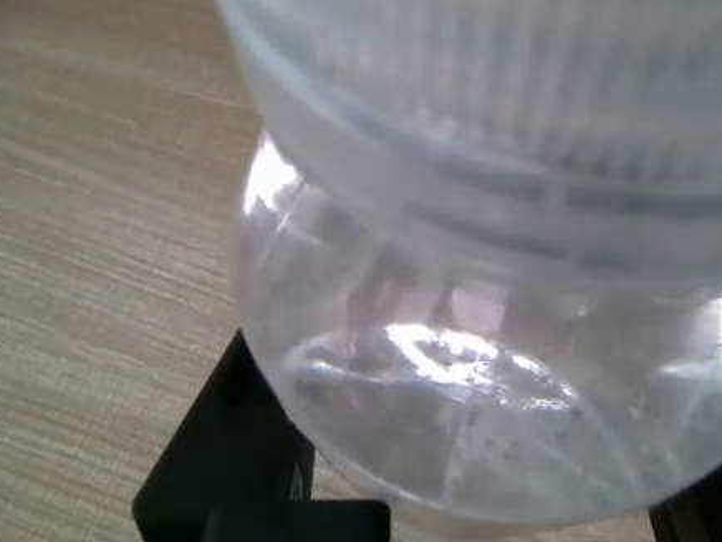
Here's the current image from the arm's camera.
The spot at pixel column 189, row 383 is at a depth of 21.2 centimeters.
Seen from the camera, the spot at pixel column 184, row 257 lies at a depth of 23.3 centimeters.
From the viewpoint of this photo, the spot at pixel column 52, row 448 is 20.6 centimeters away.
The estimated depth of the spot at pixel column 123, row 45 from the camera is 28.1 centimeters.
